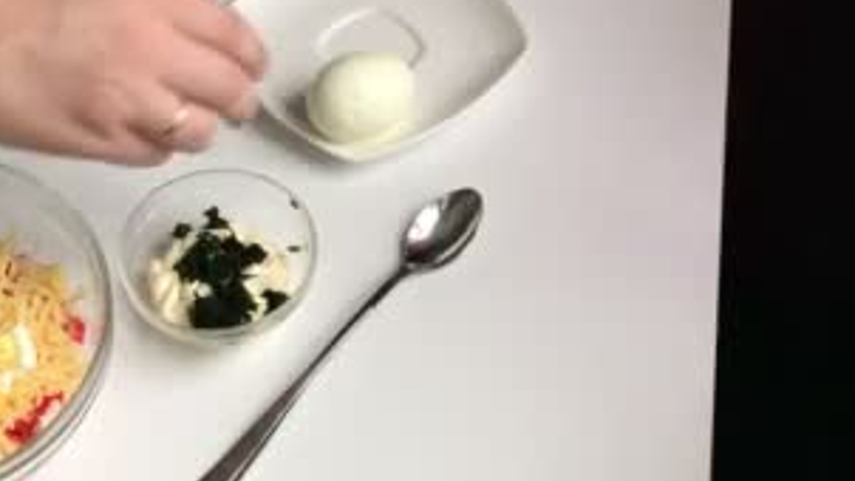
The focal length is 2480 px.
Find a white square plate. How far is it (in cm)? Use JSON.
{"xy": [380, 18], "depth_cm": 129.4}
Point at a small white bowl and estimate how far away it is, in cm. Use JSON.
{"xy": [239, 210], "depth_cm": 121.3}
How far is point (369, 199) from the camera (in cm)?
121.5
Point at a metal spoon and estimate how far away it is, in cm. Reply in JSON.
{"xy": [417, 258], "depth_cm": 118.0}
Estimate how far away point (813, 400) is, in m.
1.59
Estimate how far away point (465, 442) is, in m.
1.12
